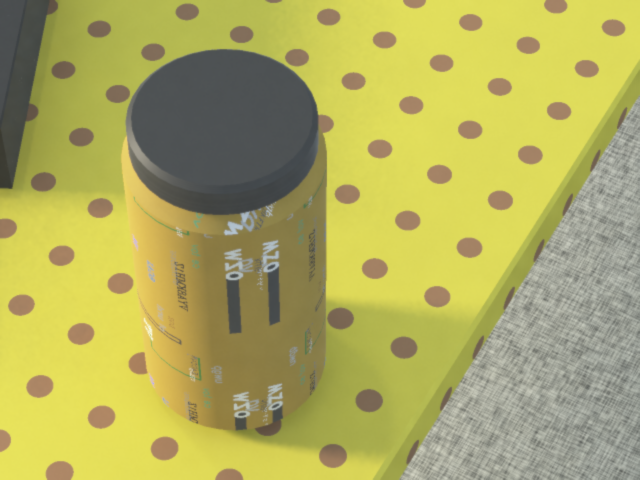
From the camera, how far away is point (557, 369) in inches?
65.21

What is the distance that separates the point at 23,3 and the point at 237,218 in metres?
0.23

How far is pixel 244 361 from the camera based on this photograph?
71.1 cm

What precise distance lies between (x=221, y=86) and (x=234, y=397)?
0.419 feet

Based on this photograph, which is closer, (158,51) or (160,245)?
(160,245)

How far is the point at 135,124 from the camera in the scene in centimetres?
65.5

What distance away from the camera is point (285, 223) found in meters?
0.66

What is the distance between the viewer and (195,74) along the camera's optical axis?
66.9 centimetres

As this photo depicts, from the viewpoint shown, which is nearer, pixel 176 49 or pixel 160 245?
pixel 160 245

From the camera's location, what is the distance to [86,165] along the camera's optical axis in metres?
0.84

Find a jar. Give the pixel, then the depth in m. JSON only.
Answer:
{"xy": [228, 236], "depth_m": 0.653}

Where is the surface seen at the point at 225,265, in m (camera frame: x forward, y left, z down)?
(0.665, 0.032, 0.009)

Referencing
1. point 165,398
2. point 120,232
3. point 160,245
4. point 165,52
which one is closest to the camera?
point 160,245

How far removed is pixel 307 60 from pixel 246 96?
0.701ft

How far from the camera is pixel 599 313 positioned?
1692mm

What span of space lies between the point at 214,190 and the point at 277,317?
75mm

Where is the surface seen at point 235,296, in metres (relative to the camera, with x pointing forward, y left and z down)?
(0.679, 0.029, 0.020)

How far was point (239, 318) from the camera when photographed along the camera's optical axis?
69.0 cm
